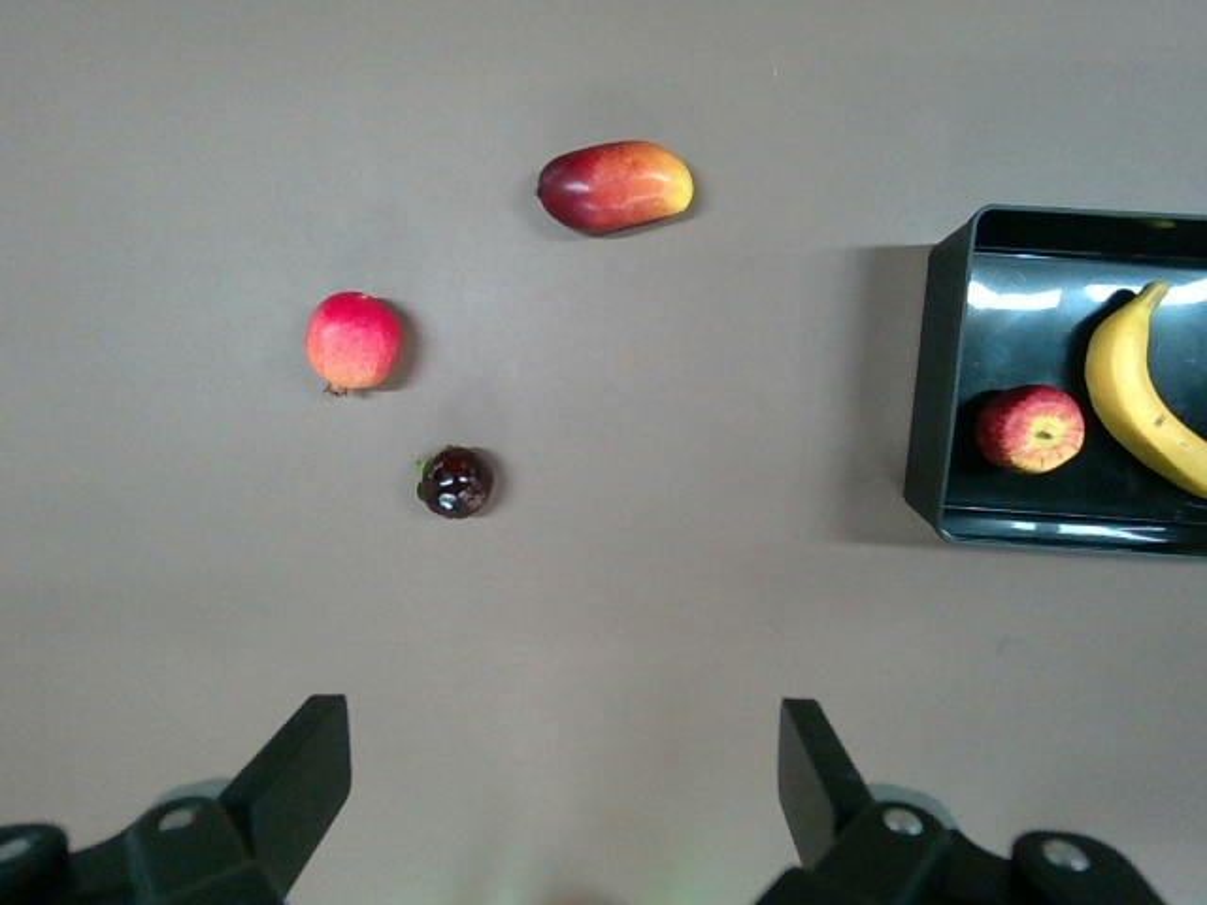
Scanning sideways across the image, starting from which edge, right or left, would the apple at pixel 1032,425 turn up sooner? -> Right
Suppose the image is cut down the middle and the two halves trade places. Would the apple then sit in the right-hand half? -> No
Suppose a robot must pull the banana, not push it, so it ends up further off-centre in the image. Which side of the banana should the gripper hold, left or right? -> Right
From the camera's view, does putting your hand on the left side of the pinkish-red round fruit at pixel 353,330 and pushing move the pinkish-red round fruit at pixel 353,330 toward the banana? -> Yes
